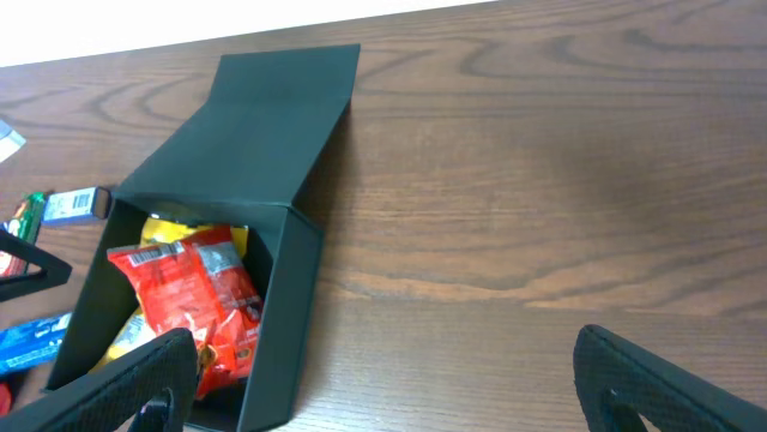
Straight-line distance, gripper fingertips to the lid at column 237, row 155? 13.6 in
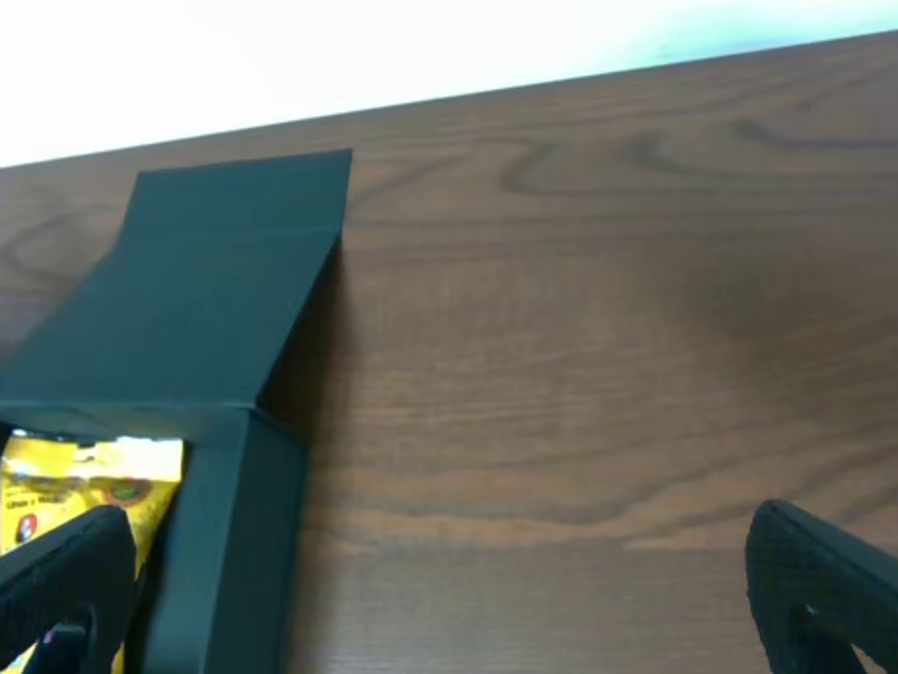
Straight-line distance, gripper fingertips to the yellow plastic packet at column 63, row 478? 15.4 in
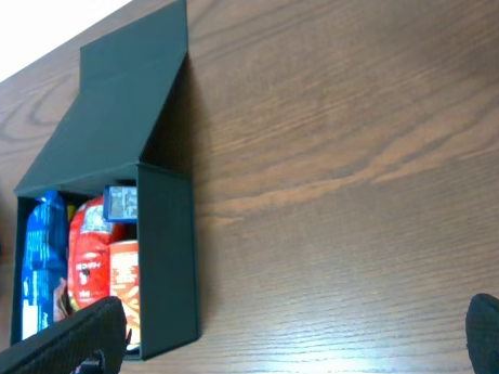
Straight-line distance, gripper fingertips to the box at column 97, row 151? 14.4 in
